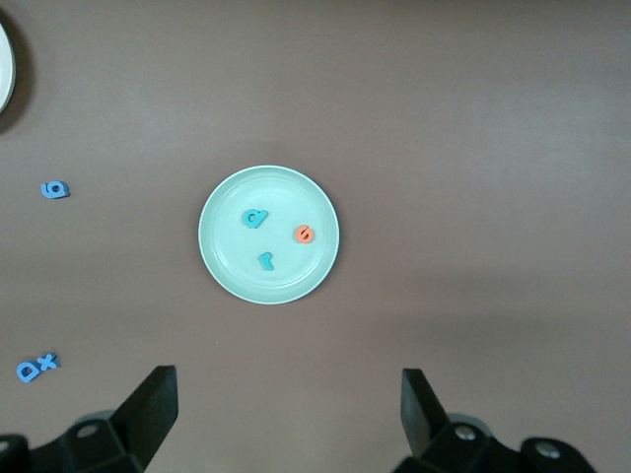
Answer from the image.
For a 500 mm opening, is the blue plate seen at 254,253 narrow enough?
Yep

How far is the blue plate seen at 254,253 from where the picture was taken?
562 mm

